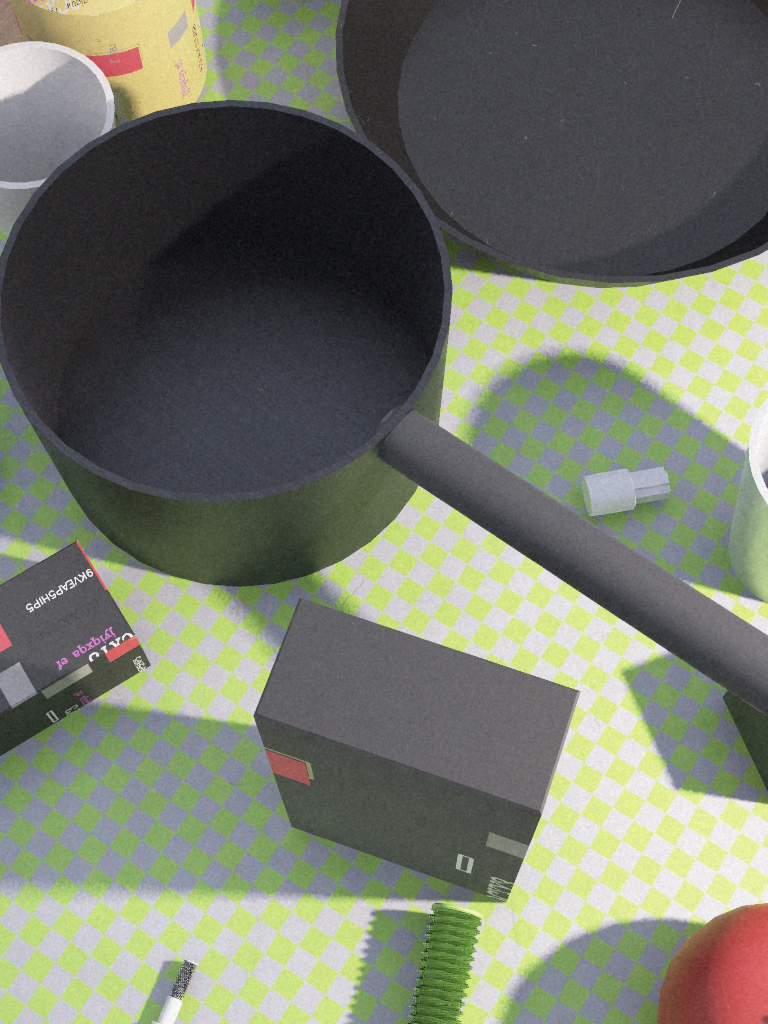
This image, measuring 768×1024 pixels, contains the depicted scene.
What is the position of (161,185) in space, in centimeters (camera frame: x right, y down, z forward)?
(-9.2, -13.4, 64.8)

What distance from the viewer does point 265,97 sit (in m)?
0.729

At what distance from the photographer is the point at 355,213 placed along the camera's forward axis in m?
0.651

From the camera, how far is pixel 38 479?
657mm

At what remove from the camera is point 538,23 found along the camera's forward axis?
0.738m

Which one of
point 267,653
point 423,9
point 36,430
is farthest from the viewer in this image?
point 423,9

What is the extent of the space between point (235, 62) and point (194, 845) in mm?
364

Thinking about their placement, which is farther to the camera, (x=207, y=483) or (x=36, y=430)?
(x=207, y=483)

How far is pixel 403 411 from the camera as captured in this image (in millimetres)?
562

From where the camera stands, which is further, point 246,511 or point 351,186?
point 351,186

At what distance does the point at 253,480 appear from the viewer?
651 millimetres

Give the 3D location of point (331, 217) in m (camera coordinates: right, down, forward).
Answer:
(-0.022, -0.124, 0.665)

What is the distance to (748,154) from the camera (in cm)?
70.9

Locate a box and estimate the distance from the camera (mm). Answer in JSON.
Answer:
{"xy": [411, 747], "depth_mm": 444}

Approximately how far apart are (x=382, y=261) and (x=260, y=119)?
0.083m

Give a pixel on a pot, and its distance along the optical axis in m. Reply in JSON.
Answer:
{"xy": [277, 363], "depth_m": 0.672}

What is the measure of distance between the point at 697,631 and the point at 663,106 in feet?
1.020

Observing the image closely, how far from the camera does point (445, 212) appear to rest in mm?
696

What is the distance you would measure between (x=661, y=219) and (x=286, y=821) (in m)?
0.310
